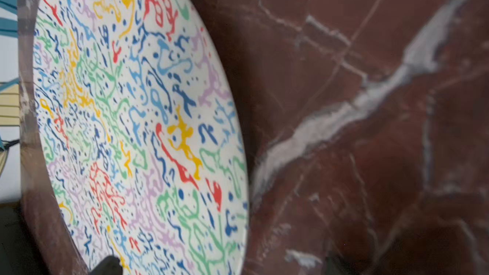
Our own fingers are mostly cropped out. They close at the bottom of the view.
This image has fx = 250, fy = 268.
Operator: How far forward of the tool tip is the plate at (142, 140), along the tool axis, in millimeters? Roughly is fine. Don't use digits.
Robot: Seventy-seven millimetres.
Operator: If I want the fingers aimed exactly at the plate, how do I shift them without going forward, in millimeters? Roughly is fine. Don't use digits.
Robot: Fifty-two millimetres to the left, nine millimetres up.
